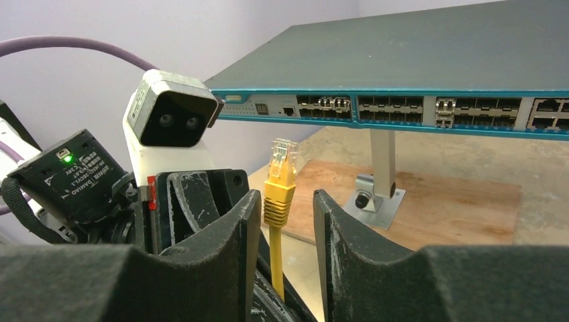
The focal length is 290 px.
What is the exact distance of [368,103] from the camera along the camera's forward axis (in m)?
0.276

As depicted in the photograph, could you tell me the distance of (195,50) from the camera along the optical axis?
65.9 cm

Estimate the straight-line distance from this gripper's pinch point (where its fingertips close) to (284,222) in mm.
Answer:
4

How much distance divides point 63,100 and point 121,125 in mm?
111

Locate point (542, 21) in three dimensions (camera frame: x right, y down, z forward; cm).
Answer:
(26.7, -15.1, 30.4)

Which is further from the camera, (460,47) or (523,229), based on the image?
(523,229)

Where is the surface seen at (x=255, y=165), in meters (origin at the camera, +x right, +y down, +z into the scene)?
(-0.098, 0.001, 0.846)

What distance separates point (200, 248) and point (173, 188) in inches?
3.86

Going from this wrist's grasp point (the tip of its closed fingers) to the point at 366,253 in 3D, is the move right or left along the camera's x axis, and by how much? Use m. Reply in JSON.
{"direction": "right", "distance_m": 0.022}

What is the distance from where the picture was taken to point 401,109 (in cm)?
26.4

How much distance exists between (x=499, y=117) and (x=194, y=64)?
0.614m

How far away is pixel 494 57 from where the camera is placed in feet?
0.860

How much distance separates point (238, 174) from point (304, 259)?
373mm

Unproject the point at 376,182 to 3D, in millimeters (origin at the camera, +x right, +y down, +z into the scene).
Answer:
(146, 30, 493)

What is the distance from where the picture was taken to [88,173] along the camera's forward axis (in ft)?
0.684

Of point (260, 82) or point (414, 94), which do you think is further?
point (260, 82)

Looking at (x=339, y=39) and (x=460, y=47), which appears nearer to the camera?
(x=460, y=47)

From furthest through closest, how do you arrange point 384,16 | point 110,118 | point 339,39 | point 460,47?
point 110,118 → point 384,16 → point 339,39 → point 460,47

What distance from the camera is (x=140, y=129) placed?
170mm

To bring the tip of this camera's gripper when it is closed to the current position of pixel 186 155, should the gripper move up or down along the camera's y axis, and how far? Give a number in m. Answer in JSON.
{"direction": "up", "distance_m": 0.032}

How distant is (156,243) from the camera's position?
0.167 meters

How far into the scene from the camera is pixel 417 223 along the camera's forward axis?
489 millimetres

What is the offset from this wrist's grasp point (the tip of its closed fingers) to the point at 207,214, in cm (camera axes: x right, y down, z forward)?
(-4.6, 0.2, 2.0)

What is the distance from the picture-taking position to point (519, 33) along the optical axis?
0.294 m

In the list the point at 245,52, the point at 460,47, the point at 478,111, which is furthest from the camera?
the point at 245,52

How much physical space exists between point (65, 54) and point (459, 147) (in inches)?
31.65

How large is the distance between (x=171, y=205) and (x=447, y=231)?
1.437 feet
